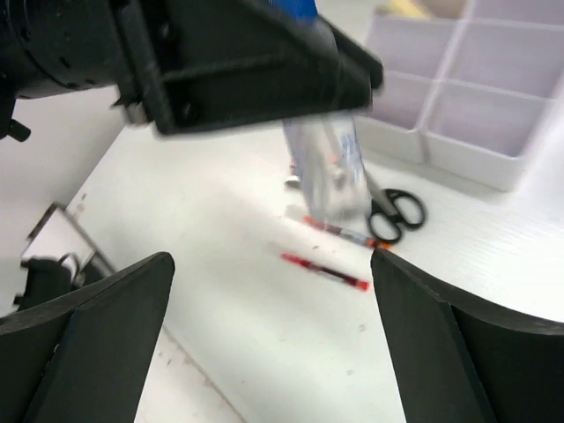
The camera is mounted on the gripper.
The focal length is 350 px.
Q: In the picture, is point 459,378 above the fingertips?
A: no
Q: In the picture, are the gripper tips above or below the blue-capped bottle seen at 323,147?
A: below
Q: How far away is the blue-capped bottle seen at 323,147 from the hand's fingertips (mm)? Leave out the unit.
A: 57
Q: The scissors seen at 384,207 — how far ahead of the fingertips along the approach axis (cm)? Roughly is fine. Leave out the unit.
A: 18
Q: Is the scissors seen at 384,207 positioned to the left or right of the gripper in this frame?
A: right
